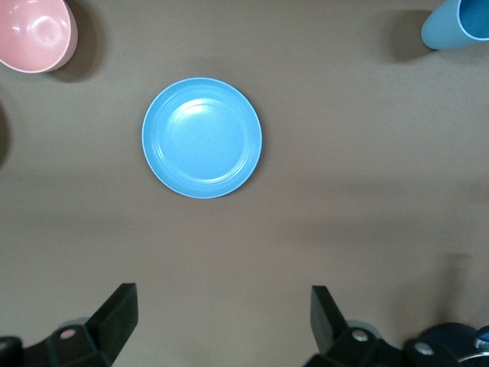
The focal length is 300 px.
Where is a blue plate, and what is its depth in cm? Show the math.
Position in the image: (202, 138)
Opposite edges: (141, 138), (262, 138)
Span in pixels = 262 - 141 = 121 px
Real span: about 20.2 cm
Depth = focal length * real span / span in pixels = 300 * 20.2 / 121 = 50.1 cm
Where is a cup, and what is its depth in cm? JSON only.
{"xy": [458, 23], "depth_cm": 38.7}
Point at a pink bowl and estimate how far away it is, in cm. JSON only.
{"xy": [34, 32], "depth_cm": 46.7}
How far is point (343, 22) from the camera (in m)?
0.47
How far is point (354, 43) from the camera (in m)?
0.47
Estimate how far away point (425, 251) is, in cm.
55.0
